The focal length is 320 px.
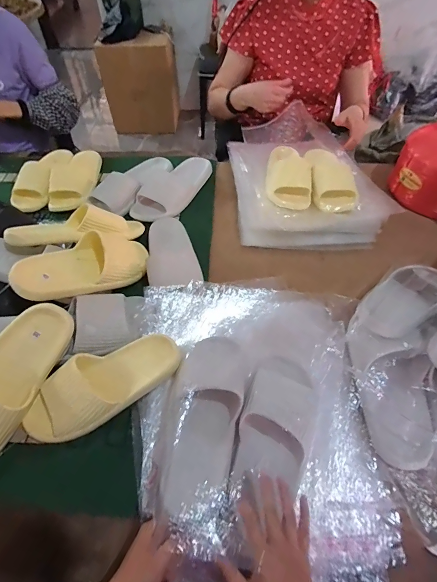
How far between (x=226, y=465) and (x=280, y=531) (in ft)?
0.31

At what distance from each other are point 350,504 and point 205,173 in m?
0.75

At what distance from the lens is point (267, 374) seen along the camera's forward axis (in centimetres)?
51.9

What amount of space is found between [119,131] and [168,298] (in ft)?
6.07

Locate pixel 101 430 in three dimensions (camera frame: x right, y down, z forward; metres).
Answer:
(-0.181, 0.215, 0.495)

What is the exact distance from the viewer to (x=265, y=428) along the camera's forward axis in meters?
0.46

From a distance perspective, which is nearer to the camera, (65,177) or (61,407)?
(61,407)

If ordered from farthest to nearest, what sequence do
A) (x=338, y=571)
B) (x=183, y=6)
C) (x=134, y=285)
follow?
(x=183, y=6) → (x=134, y=285) → (x=338, y=571)

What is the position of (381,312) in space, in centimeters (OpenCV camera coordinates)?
(26.3, 3.4, 51.8)

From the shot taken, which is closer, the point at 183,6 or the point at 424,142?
the point at 424,142

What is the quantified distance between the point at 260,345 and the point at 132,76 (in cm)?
192.9

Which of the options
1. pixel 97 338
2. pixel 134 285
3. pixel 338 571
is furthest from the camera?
pixel 134 285

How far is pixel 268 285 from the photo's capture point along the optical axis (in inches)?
25.83

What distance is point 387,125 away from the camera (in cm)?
112.6

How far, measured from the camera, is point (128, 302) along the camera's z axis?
1.918 feet

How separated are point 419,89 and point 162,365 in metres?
2.19

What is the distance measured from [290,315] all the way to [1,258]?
1.835ft

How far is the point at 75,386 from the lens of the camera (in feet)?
1.59

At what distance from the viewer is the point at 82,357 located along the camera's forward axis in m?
0.50

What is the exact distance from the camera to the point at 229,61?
97.9 cm

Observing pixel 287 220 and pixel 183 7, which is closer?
pixel 287 220

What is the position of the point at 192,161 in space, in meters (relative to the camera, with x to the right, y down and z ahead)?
(-0.069, -0.343, 0.851)

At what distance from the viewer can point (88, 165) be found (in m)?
0.87
